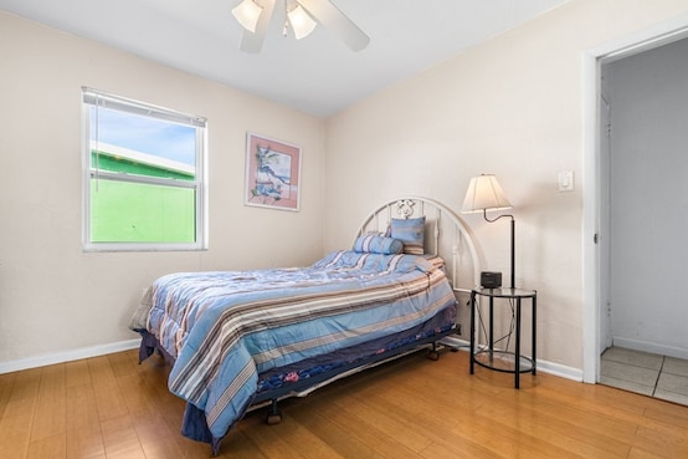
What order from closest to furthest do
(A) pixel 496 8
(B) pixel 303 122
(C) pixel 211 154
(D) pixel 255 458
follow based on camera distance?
1. (D) pixel 255 458
2. (A) pixel 496 8
3. (C) pixel 211 154
4. (B) pixel 303 122

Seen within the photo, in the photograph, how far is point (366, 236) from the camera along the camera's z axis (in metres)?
3.25

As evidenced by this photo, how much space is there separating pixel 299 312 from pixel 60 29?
2.99 m

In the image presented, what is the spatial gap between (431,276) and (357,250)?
965mm

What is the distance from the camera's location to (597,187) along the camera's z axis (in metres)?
2.11

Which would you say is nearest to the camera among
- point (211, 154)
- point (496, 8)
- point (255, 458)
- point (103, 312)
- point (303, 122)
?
point (255, 458)

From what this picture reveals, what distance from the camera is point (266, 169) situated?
378 cm

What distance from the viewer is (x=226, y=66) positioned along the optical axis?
123 inches

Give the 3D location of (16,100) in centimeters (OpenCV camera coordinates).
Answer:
(-243, -95, 251)

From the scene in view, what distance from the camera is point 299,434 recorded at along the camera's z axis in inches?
59.9

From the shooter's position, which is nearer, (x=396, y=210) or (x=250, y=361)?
(x=250, y=361)

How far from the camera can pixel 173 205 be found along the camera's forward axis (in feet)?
10.7

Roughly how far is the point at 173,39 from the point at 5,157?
1518mm

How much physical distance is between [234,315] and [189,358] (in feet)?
0.92

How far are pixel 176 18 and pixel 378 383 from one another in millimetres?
3003

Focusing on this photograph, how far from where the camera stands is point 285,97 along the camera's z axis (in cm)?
378

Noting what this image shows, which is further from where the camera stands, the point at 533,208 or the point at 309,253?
the point at 309,253

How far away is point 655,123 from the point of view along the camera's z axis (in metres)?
2.65

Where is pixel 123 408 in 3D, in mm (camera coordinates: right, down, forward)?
(-1257, 1029, 1820)

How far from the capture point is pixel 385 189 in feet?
11.6

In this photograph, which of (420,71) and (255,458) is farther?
(420,71)

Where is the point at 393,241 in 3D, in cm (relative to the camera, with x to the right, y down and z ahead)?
(46, 12, 294)

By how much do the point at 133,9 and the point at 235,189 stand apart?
165 centimetres
